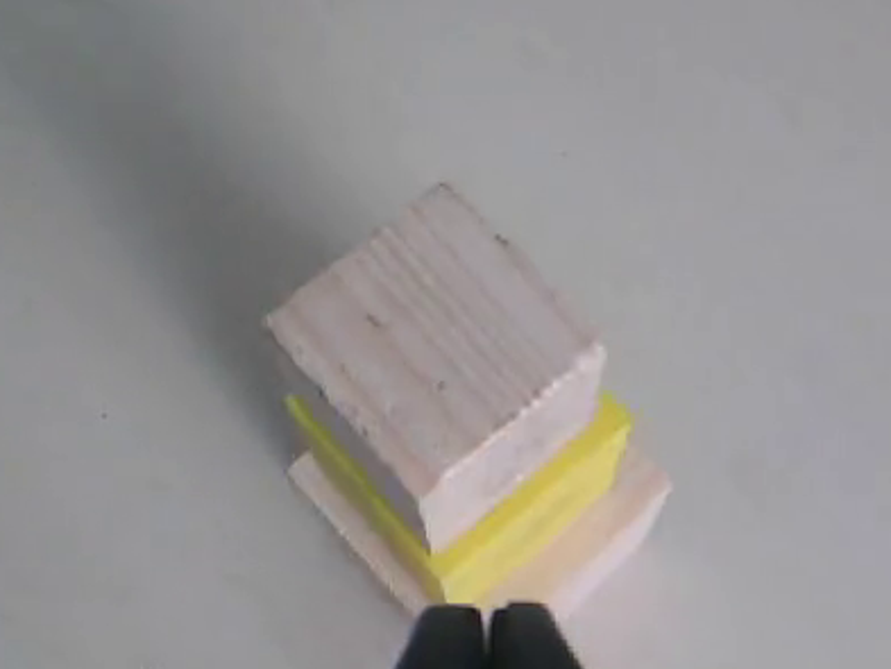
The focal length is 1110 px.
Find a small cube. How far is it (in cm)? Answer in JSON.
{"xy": [434, 352], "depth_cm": 21.0}
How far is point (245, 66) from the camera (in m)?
0.465
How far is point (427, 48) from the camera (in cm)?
46.2
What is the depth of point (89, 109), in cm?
46.3
